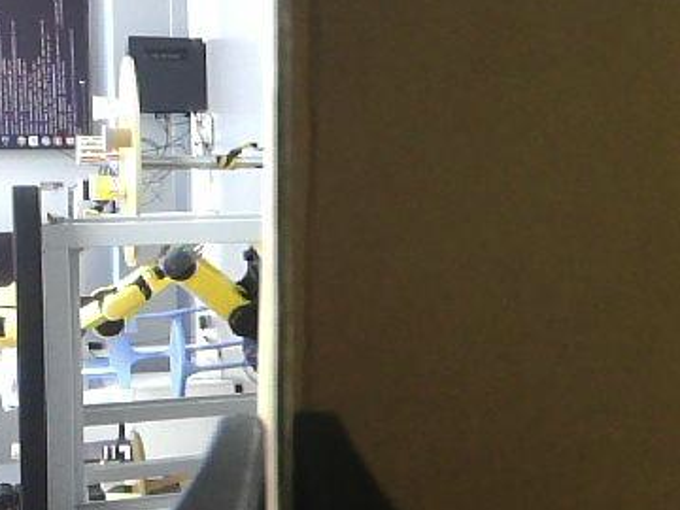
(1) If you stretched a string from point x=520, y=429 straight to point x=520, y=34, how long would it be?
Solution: Straight line: 5.8 cm.
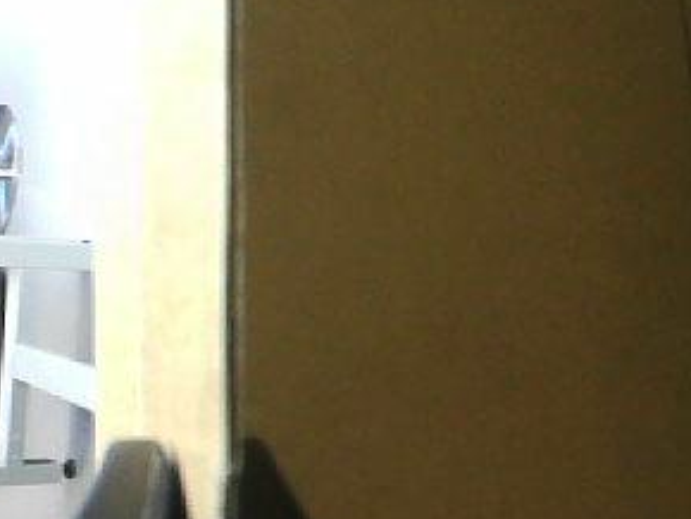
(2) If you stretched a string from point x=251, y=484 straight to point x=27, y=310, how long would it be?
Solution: Straight line: 314.0 cm.
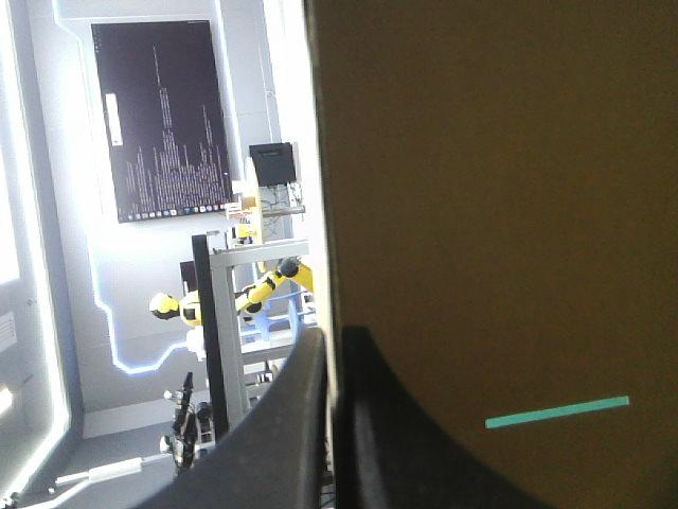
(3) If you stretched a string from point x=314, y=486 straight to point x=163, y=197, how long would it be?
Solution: Straight line: 586.7 cm.
